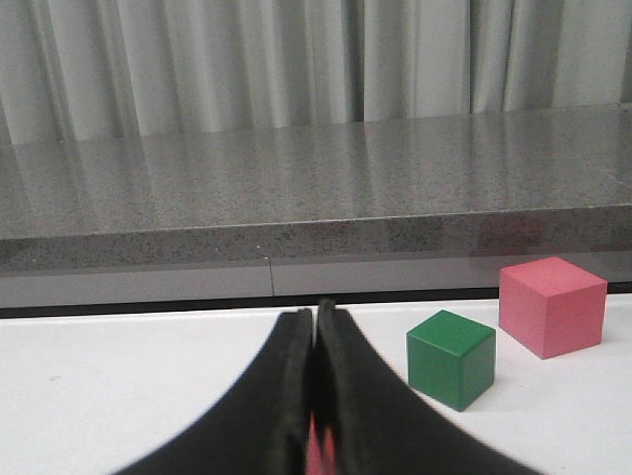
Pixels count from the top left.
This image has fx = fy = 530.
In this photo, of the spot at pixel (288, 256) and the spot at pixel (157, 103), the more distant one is the spot at pixel (157, 103).
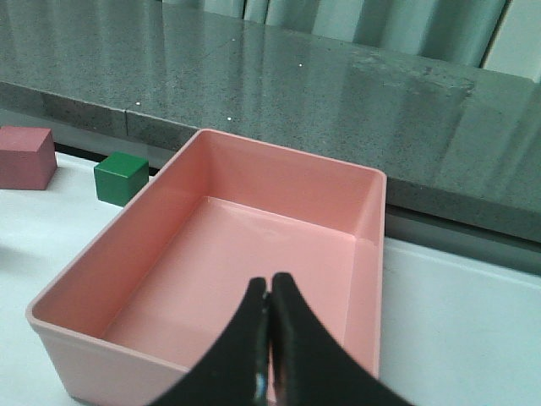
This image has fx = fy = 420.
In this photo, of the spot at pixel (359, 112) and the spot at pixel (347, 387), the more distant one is the spot at pixel (359, 112).
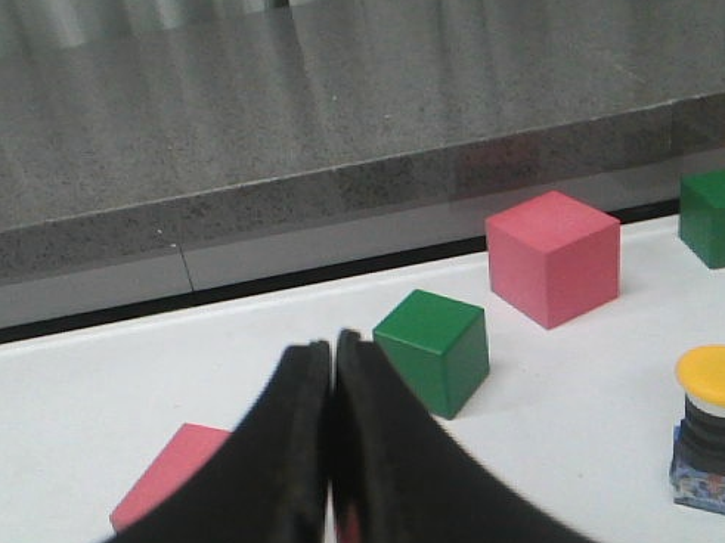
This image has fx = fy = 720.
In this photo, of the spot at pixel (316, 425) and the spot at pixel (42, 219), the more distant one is the spot at pixel (42, 219).
